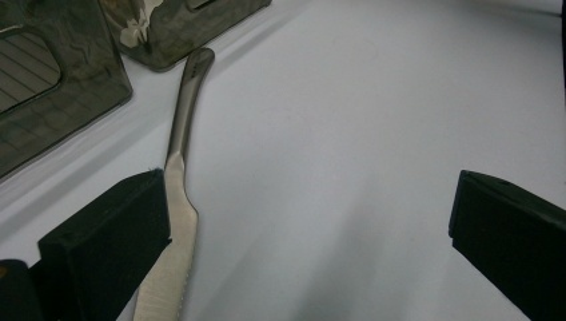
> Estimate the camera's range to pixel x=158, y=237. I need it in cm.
About 8.1 cm from the camera.
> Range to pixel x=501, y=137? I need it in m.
0.203 m.
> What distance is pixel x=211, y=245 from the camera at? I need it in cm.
The depth is 13.8 cm.
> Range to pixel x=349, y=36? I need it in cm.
Estimated at 26.5 cm.
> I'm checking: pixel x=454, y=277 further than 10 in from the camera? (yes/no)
no
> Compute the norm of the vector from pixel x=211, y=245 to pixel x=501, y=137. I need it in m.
Roughly 0.207 m in a straight line.
